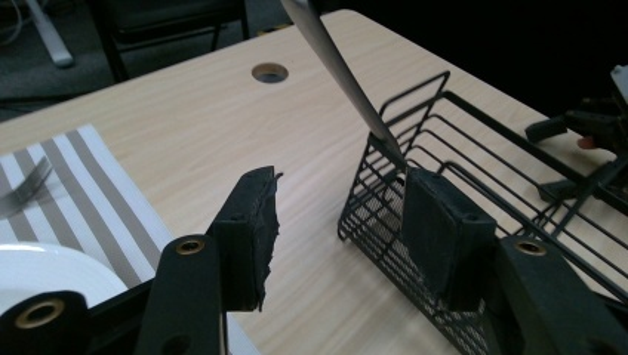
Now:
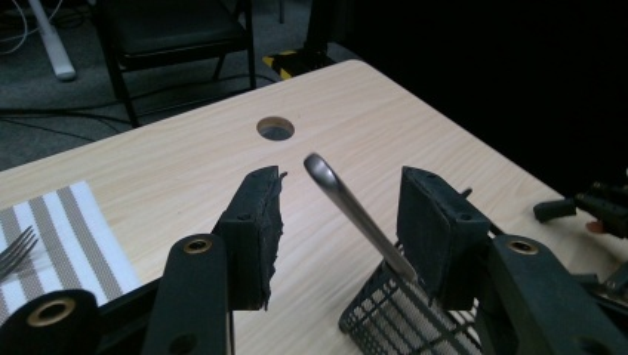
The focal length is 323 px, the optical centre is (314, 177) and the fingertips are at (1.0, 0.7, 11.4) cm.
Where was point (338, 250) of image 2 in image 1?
[335, 173]
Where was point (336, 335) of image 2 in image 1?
[336, 242]
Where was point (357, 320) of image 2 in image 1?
[359, 220]
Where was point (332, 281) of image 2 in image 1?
[331, 199]
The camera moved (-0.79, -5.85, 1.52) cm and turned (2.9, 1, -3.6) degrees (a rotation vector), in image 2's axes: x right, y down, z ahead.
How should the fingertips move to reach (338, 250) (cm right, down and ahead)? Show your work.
In image 1: (335, 173)
Lens distortion: small
Corrected for the turn = (335, 173) rotated by (-2.9, -1, 3.6) degrees = (329, 190)
Shift in y = 190 - 250 = -60 px
Pixels from centre = 190 - 177 = 13 px
Depth = (focal length · move down - pixels from centre · move ahead) / shift = (323 · (-5.85) - 13 · 1.52) / (-60) = (-1889.55 - 19.76) / (-60) = -1909.31 / (-60) = 31.8 cm
Right of the camera = (x - centre x) · depth / focal length = (338 - 314) · 31.8 / 323 = 2.4 cm
Down from the camera = (y - centre y) · depth / focal length = (250 - 177) · 31.8 / 323 = 7.2 cm
From the fingertips = (right, down, depth) - fingertips = (2.4, 7.2, 31.8) - (1.0, 0.7, 11.4) = (1.4, 6.5, 20.4) cm
Between the fingers? no
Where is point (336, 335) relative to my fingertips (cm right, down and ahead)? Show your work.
In image 1: (336, 242)
Lens distortion: small
Corrected for the turn = (336, 242) rotated by (-2.9, -1, 3.6) degrees = (326, 260)
Shift in y = 260 - 335 = -75 px
Pixels from centre = 260 - 177 = 83 px
Depth = (focal length · move down - pixels from centre · move ahead) / shift = (323 · (-5.85) - 83 · 1.52) / (-75) = (-1889.55 - 126.16) / (-75) = -2015.71 / (-75) = 26.9 cm
Right of the camera = (x - centre x) · depth / focal length = (336 - 314) · 26.9 / 323 = 1.8 cm
Down from the camera = (y - centre y) · depth / focal length = (335 - 177) · 26.9 / 323 = 13.2 cm
From the fingertips = (right, down, depth) - fingertips = (1.8, 13.2, 26.9) - (1.0, 0.7, 11.4) = (0.8, 12.5, 15.5) cm
Between the fingers? no
